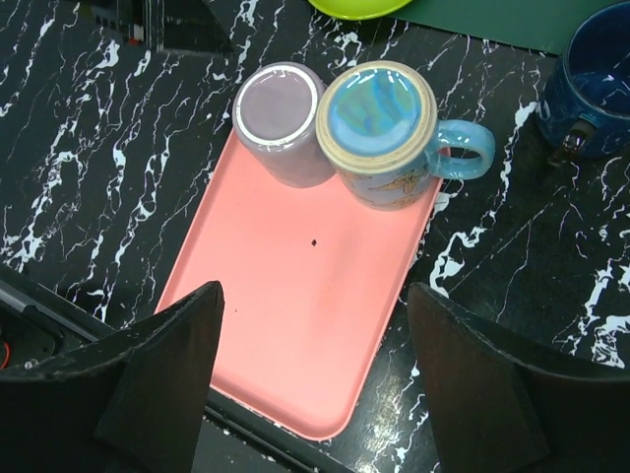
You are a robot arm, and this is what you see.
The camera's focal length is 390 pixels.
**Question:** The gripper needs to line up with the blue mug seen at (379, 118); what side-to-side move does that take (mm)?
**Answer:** 43 mm to the right

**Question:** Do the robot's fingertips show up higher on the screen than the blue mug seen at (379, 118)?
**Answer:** no

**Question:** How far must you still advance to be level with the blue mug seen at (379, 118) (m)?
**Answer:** 0.146 m

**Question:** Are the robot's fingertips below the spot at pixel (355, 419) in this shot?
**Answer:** no

